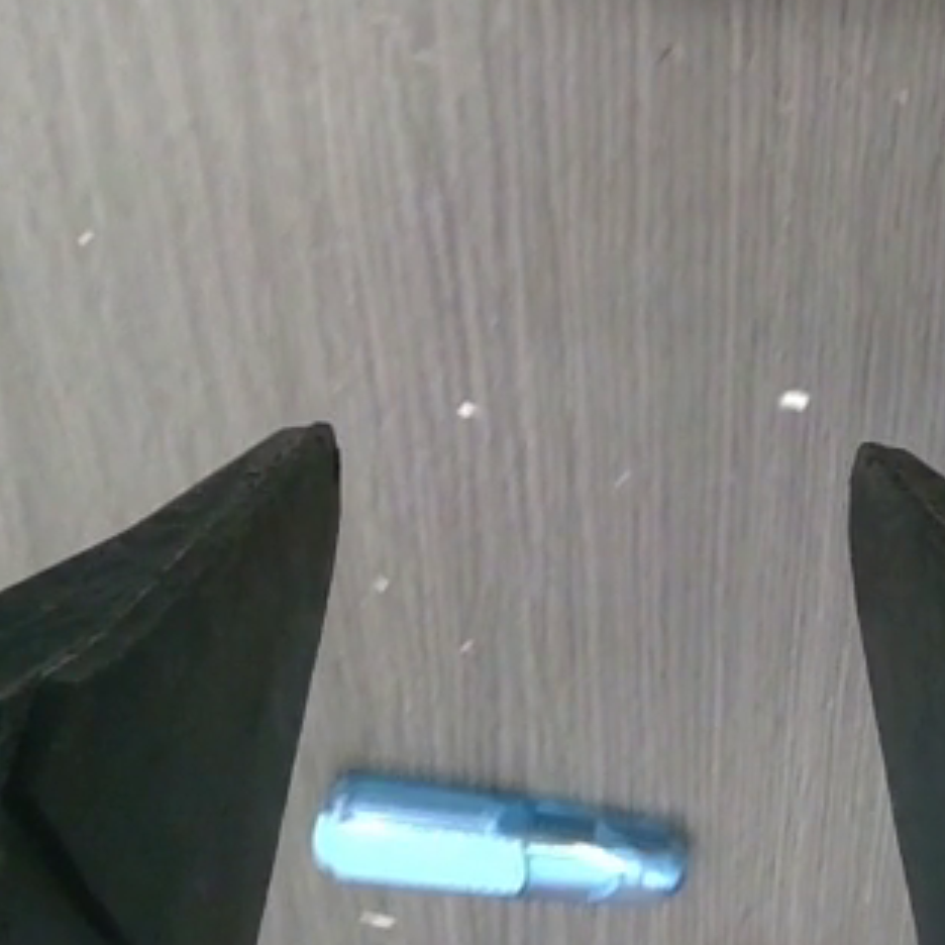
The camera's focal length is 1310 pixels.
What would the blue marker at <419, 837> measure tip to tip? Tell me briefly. Somewhere around 84 mm.
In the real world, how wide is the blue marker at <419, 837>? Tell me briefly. Approximately 23 mm.
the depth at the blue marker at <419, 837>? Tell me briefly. 296 mm, roughly.
